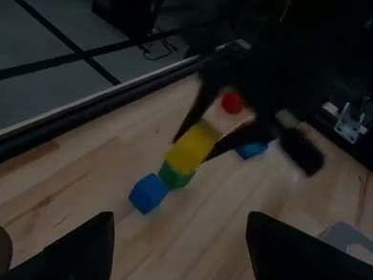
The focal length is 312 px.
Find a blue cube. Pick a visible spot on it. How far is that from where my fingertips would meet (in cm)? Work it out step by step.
Where the fingertips would meet: pixel (183, 229), depth ≈ 11.0 cm
Blue cube: pixel (148, 193), depth ≈ 34.2 cm
Forward = object depth - fingertip depth = 34.2 - 11.0 = 23.2 cm
Right of the fingertips ≈ -1.7 cm
Down from the fingertips ≈ 0.2 cm
Straight-line distance = sqrt(forward^2 + right^2 + down^2) = sqrt(23.2^2 + (-1.7)^2 + 0.2^2) = 23.3 cm
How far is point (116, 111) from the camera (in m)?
0.458
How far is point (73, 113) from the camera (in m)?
0.393
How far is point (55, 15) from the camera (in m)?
2.212
